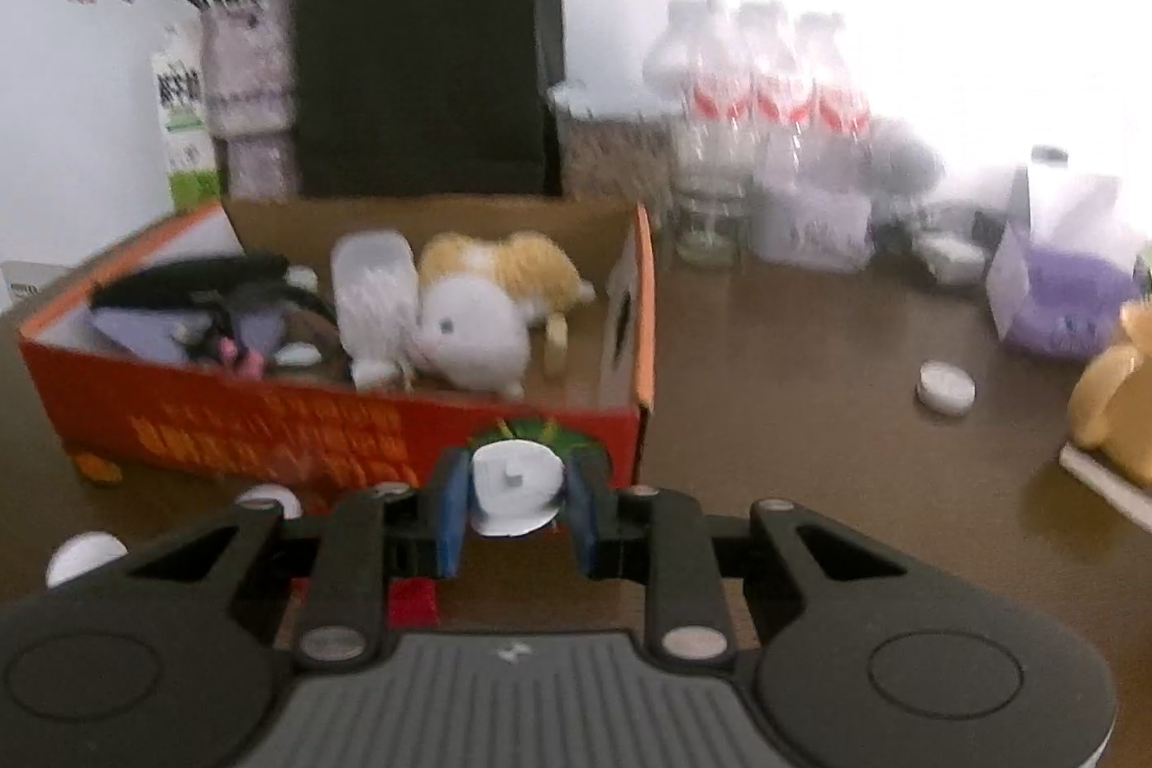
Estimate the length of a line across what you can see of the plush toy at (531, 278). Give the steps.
Physical size ≈ 11.0 cm
Endpoints: (428, 243), (592, 299)
Size in pixels = √((592 - 428)² + (299 - 243)²) = 173 px
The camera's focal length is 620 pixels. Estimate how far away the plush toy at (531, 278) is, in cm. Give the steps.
Depth = focal length × physical size / size in pixels = 620 × 11.0 / 173 = 39.4 cm
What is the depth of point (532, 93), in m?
0.509
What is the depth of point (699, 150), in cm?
52.4
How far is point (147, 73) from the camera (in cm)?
72.5
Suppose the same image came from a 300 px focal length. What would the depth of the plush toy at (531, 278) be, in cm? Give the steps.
Depth = focal length × physical size / size in pixels = 300 × 11.0 / 173 = 19.1 cm
